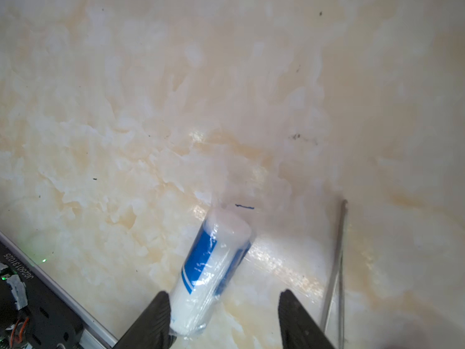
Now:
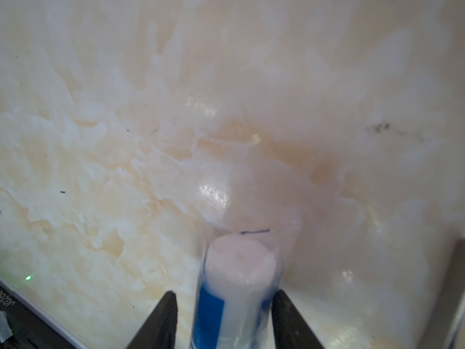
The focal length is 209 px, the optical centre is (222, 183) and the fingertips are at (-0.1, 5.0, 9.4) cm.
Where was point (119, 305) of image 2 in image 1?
[125, 270]
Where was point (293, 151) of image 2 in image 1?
[250, 150]
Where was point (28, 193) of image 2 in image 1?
[66, 181]
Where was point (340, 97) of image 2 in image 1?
[274, 119]
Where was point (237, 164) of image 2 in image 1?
[217, 158]
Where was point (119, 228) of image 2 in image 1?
[134, 205]
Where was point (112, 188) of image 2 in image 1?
[133, 175]
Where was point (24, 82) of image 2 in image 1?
[81, 103]
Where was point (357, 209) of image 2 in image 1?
[287, 185]
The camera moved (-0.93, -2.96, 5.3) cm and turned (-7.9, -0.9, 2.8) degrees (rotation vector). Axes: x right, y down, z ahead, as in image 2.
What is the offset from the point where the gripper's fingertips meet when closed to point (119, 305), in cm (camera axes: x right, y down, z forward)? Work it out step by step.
Same point in image 1: (125, 270)
Lens distortion: small
Without the rotation = (125, 270) rotated by (7.9, 0.9, -2.8) degrees = (137, 242)
Disparity in y = 242 - 305 = -63 px
Pixels from centre = 242 - 183 = 59 px
Depth = (focal length * move down - pixels from centre * move ahead) / disparity = (209 * (-2.96) - 59 * 5.3) / (-63) = (-618.64 - 312.7) / (-63) = -931.34 / (-63) = 14.8 cm
Right of the camera ~ -7.3 cm
Down from the camera ~ 8.1 cm
Offset = (right, down, depth) - fingertips = (-7.3, 8.1, 14.8) - (-0.1, 5.0, 9.4) = (-7.2, 3.1, 5.4) cm
Between the fingers? no
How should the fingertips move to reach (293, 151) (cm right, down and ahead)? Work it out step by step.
Same point in image 1: (250, 150)
Lens distortion: small
Without the rotation = (250, 150) rotated by (7.9, 0.9, -2.8) degrees = (252, 118)
Disparity in x = 252 - 293 = -41 px
Pixels from centre = 252 - 222 = 30 px
Depth = (focal length * move right - pixels from centre * move ahead) / disparity = (209 * (-0.93) - 30 * 5.3) / (-41) = (-194.37 - 159) / (-41) = -353.37 / (-41) = 8.6 cm
Right of the camera = (x - centre x) * depth / focal length = (293 - 222) * 8.6 / 209 = 2.9 cm
Down from the camera = (y - centre y) * depth / focal length = (151 - 183) * 8.6 / 209 = -1.3 cm
Offset = (right, down, depth) - fingertips = (2.9, -1.3, 8.6) - (-0.1, 5.0, 9.4) = (3.0, -6.3, -0.8) cm
Between the fingers? no
